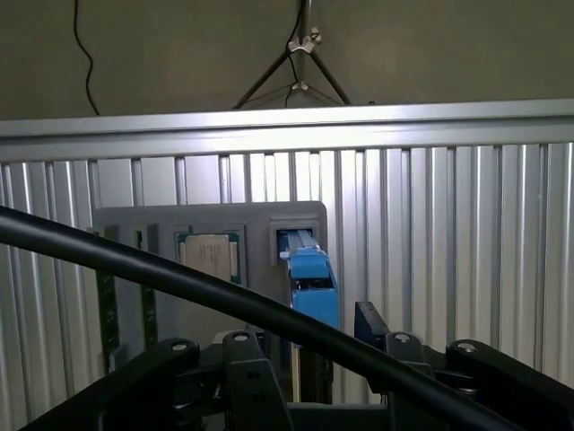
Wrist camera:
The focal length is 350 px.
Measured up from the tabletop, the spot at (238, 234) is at 18 millimeters.
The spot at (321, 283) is 159 millimeters above the tabletop.
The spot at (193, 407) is 227 millimeters above the tabletop.
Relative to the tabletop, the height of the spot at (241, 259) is 19 millimeters.
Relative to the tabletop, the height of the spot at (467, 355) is 221 millimeters.
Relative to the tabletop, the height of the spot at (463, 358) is 220 millimeters.
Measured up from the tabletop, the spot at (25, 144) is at 0 millimeters.
